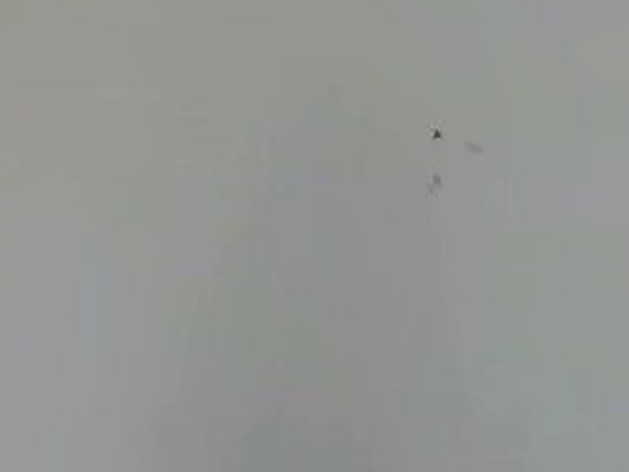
<question>Is it point column 439, row 335 or point column 114, row 54 that's closer to the camera?</question>
<answer>Point column 439, row 335</answer>
<question>Depth to point column 439, row 47, please. In inches, please. Roughly is fine.</question>
<answer>23 inches</answer>
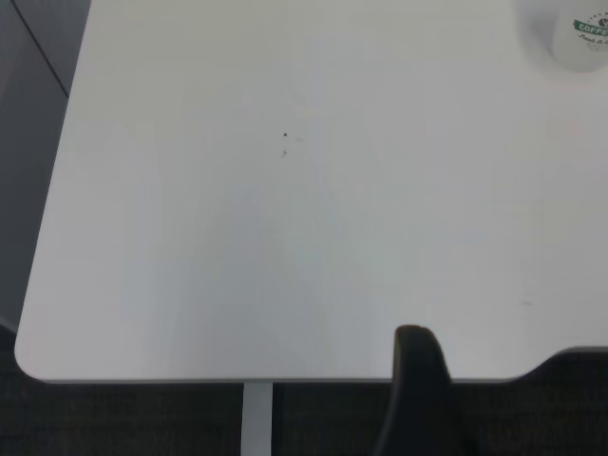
<question>Is it point column 173, row 403 or point column 28, row 239 that's closer to the camera?</question>
<answer>Point column 28, row 239</answer>
<question>Depth to point column 328, row 347, please. In inches, please. Roughly is fine.</question>
<answer>19 inches</answer>
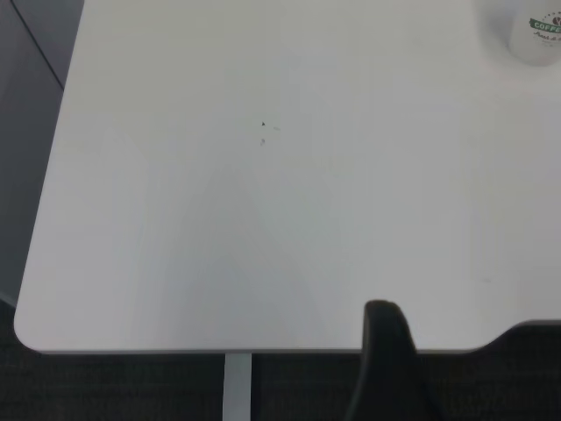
<question>Is it point column 488, row 396 or point column 46, row 94 that's closer to the camera?</question>
<answer>Point column 46, row 94</answer>
<question>Depth to point column 482, row 384, please. In inches, please. Roughly is fine.</question>
<answer>50 inches</answer>
